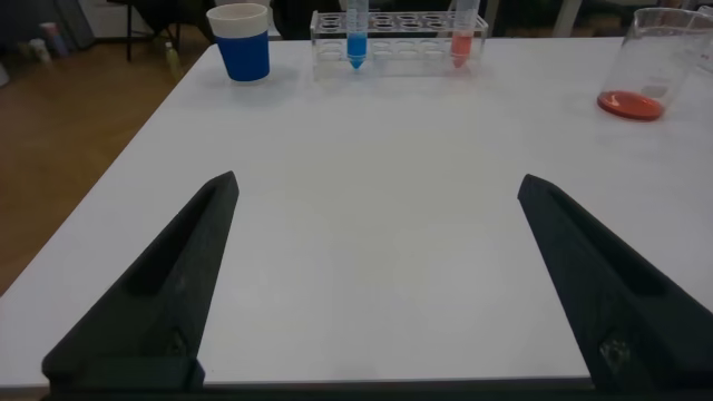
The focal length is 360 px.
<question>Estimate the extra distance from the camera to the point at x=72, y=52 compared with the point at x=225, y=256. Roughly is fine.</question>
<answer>Estimated 229 cm.</answer>
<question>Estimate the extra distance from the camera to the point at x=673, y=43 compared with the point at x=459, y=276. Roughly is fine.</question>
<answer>Estimated 11 cm.</answer>
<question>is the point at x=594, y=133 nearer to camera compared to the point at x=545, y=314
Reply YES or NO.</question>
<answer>NO</answer>
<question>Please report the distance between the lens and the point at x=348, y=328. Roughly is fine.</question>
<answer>I'd estimate 23 cm.</answer>
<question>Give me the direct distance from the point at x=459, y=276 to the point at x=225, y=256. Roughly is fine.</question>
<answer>approx 18 cm</answer>
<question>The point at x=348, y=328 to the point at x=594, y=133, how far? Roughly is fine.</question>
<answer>My estimate is 37 cm.</answer>
